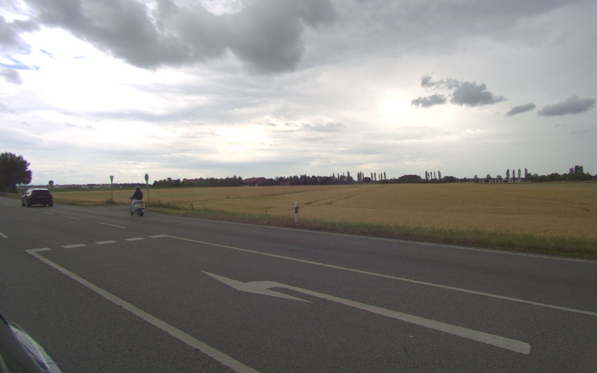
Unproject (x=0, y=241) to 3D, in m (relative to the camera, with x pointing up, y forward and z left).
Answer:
(-1.58, 9.79, 8.77)

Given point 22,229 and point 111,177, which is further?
point 111,177

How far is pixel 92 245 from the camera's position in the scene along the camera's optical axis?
29.5 ft

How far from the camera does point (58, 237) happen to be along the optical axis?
1068 centimetres

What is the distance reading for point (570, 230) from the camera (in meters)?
11.3

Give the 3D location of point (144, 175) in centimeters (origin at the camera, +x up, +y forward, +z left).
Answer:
(86, 2710, 1254)

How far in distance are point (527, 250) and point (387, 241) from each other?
3302 millimetres

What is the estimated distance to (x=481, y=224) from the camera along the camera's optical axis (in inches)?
518

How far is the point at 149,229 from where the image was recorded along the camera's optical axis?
12.8 meters

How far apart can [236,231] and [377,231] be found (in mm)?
4982

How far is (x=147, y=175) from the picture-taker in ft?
88.8

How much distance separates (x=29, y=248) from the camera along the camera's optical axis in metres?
8.64

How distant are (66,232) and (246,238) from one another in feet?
23.0

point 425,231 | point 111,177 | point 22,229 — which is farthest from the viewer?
point 111,177

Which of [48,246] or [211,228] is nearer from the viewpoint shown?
[48,246]

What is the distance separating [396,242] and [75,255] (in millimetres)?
8022

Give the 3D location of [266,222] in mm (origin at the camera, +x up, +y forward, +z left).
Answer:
(-1496, 14159, 1364)

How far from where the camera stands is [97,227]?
44.1 ft

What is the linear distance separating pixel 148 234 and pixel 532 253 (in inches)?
438

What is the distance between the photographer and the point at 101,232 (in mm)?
11876

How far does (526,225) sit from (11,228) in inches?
804

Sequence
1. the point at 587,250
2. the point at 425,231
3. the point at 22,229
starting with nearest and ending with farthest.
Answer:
the point at 587,250 → the point at 425,231 → the point at 22,229

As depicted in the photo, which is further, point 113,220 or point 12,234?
point 113,220
